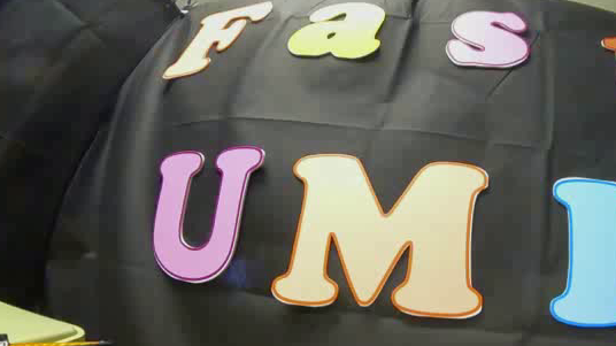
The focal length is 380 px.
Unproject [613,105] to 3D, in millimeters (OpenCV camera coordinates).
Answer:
(570, -214, 586)

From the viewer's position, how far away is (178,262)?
664 mm

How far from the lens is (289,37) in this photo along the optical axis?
2.913ft

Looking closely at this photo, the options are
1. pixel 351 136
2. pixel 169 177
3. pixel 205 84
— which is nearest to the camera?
pixel 351 136

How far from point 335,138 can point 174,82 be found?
535mm

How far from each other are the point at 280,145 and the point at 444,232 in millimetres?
339

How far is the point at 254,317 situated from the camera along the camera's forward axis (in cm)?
56.2

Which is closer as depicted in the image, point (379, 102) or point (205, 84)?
point (379, 102)

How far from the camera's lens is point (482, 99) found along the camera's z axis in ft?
2.133

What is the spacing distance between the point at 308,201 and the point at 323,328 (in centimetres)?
22.4

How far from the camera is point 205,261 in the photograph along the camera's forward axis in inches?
25.19

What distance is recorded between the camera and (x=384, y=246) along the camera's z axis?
1.744ft

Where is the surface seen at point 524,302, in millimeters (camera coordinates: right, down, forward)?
(297, 194, 430)

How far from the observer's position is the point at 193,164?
29.50 inches

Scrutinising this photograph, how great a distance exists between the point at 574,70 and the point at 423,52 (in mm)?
318

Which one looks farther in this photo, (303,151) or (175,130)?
(175,130)

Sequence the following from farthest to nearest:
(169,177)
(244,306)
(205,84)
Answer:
(205,84) → (169,177) → (244,306)

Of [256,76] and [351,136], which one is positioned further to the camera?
[256,76]

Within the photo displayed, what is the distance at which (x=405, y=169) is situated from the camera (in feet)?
1.949

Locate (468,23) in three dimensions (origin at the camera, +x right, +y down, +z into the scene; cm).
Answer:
(32.0, -42.7, 78.9)

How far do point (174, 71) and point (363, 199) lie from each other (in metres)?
0.711

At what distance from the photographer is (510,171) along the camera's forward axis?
1.805 ft

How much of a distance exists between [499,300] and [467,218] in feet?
0.478
